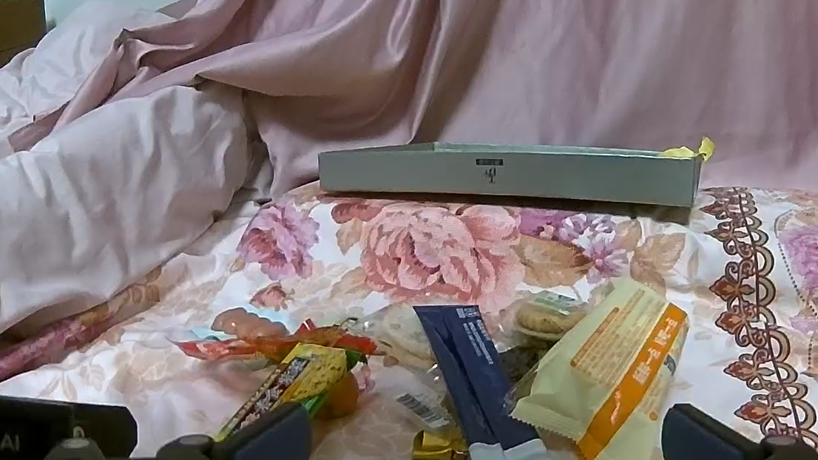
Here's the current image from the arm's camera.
direction to move the cream-and-orange packet to reach the navy sachet, left or right: left
the on-screen vertical direction for getting the grey tray at x=509, y=173 to the navy sachet is down
For the cream-and-orange packet versus the grey tray at x=509, y=173 in the camera frame, the vertical direction is down.
the grey tray at x=509, y=173 is the destination; in depth from the camera, the navy sachet goes farther
versus the grey tray at x=509, y=173, the cream-and-orange packet in camera depth: closer
